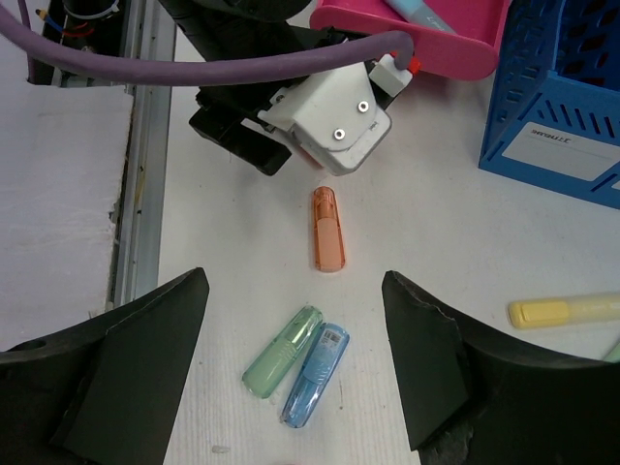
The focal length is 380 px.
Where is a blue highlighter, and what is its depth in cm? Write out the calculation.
Pixel: (327, 348)
Edge pixels: (289, 425), (338, 327)
Size in pixels = √((338 - 289)² + (425 - 327)²) = 110 px
True size ≈ 8.5 cm
Depth = focal length × true size / size in pixels = 380 × 8.5 / 110 = 29.4 cm
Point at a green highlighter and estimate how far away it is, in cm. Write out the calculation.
Pixel: (267, 370)
Edge pixels: (251, 391), (314, 308)
Size in pixels = √((314 - 251)² + (391 - 308)²) = 104 px
True size ≈ 8.4 cm
Depth = focal length × true size / size in pixels = 380 × 8.4 / 104 = 30.7 cm
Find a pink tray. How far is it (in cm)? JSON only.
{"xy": [466, 55], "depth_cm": 33.8}
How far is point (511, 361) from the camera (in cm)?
6.4
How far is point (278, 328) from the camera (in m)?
0.33
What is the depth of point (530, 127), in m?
0.33
